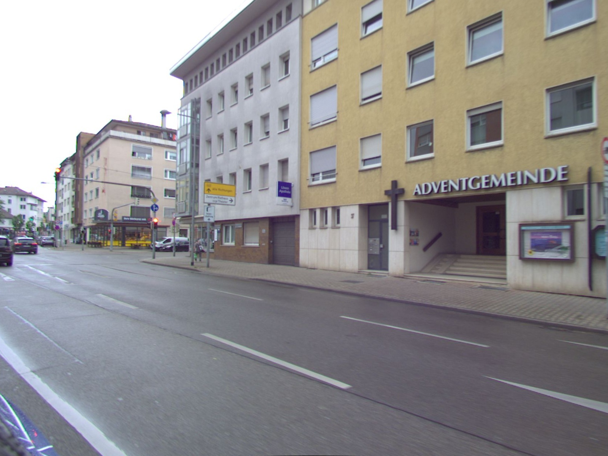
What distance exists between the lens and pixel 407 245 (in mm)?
14998

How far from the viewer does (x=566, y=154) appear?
1064 centimetres

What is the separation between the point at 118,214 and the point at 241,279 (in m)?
43.2

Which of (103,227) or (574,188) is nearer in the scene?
(574,188)

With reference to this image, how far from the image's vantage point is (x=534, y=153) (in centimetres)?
1131

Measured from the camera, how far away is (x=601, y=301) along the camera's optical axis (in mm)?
9480

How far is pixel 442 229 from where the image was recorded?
56.4 feet

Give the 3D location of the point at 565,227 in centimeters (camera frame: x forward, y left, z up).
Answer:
(1050, -740, 2)

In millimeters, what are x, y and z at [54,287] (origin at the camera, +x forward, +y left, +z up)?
(11764, 7568, -1771)

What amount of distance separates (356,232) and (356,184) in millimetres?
2112

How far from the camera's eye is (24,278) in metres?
14.5

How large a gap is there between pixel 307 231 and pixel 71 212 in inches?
2808

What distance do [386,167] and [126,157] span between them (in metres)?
48.1

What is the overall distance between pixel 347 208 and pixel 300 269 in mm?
4052

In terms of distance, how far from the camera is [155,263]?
86.9 ft

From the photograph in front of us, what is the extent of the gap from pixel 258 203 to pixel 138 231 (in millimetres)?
43866

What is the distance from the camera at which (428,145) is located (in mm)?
16647

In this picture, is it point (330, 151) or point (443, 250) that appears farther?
point (330, 151)

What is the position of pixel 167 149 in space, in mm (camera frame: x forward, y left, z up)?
(57600, 20441, 11412)

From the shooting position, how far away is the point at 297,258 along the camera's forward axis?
66.1ft

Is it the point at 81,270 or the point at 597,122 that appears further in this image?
the point at 81,270

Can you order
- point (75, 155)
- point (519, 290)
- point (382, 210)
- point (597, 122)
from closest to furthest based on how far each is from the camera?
point (597, 122) < point (519, 290) < point (382, 210) < point (75, 155)

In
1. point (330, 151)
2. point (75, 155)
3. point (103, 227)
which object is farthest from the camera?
point (75, 155)
